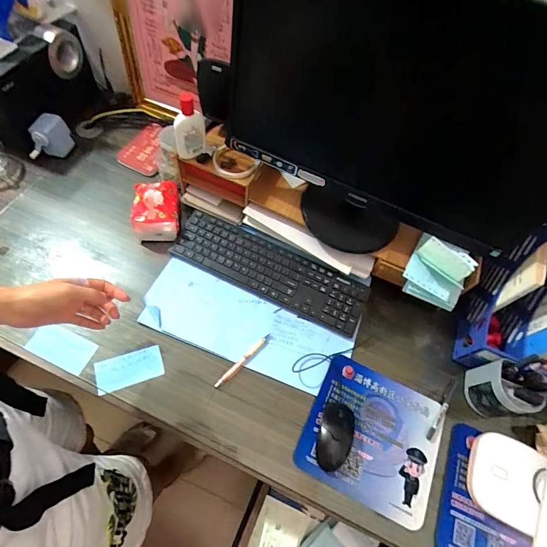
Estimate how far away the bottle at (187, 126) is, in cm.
65.1
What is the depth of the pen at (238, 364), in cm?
64.7
